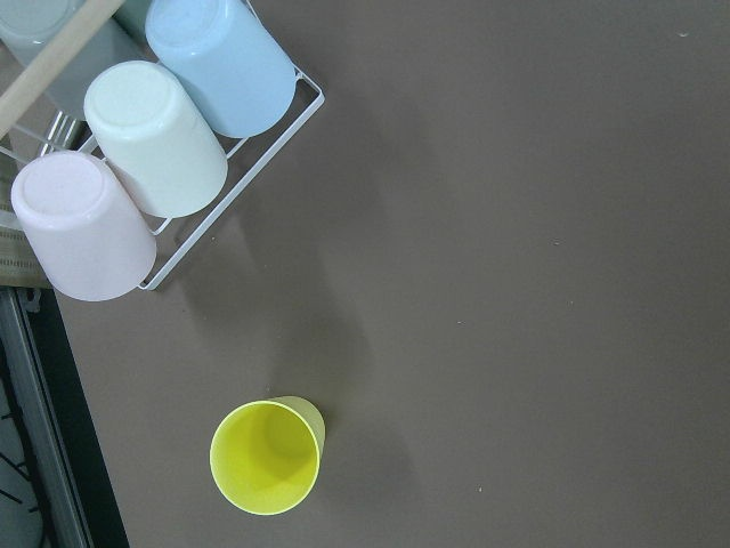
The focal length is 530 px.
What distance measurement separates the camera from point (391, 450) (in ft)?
1.401

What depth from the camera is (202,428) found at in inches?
17.48

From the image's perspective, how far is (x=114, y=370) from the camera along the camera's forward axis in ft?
1.493

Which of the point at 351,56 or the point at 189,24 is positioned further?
the point at 351,56

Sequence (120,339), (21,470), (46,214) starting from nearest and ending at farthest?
(46,214) < (120,339) < (21,470)

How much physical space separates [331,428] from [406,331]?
10.0 cm

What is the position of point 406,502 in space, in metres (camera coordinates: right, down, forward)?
(0.033, 0.180, 0.423)

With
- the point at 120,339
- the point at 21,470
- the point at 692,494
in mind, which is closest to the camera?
the point at 692,494

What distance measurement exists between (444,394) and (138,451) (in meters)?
0.262

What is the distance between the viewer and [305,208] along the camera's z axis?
17.61 inches

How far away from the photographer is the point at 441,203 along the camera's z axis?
0.436m

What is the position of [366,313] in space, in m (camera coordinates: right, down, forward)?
(0.001, 0.030, 0.436)

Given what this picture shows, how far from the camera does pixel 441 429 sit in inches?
16.70

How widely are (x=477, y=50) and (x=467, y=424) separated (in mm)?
306

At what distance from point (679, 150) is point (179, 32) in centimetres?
37.6

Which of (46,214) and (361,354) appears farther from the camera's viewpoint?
(361,354)

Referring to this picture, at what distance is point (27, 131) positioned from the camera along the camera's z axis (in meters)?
0.365

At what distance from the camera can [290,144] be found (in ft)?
1.483

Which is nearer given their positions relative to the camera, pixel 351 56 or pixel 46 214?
pixel 46 214

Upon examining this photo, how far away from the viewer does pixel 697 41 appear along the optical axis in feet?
1.393

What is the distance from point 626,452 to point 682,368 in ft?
0.257

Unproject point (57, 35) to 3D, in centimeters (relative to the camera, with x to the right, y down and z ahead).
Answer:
(-16.9, -13.3, 29.0)

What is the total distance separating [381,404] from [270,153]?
22.8 centimetres
